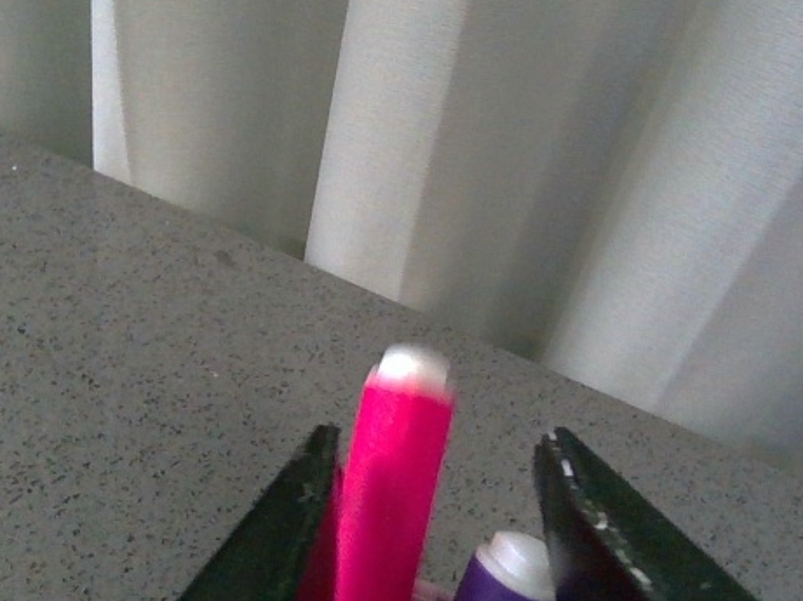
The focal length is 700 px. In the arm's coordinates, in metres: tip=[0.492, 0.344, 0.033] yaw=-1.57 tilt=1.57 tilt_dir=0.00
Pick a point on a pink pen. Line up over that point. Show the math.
Pink pen: at (382, 533)
Spot straight below the gripper: (416, 468)
Offset right in the picture ~ -0.003 m
Offset up in the picture ~ -0.004 m
Picture right, in the arm's axes = (cos(yaw), sin(yaw)) = (cos(-1.57), sin(-1.57)) = (0.001, -1.000)
Picture up, in the arm's axes = (-sin(yaw), cos(yaw)) = (1.000, 0.001)
Move = offset right * picture right + offset up * picture up = -0.003 * (0.001, -1.000) + (-0.004) * (1.000, 0.001) = (-0.004, 0.003) m
Target = tip + move = (0.492, 0.344) + (-0.004, 0.003) = (0.488, 0.347) m
Distance to move = sqrt((-0.004)**2 + 0.003**2) = 0.005 m
Lined up before moving (within 0.02 m)? 0.005 < 0.02, so yes
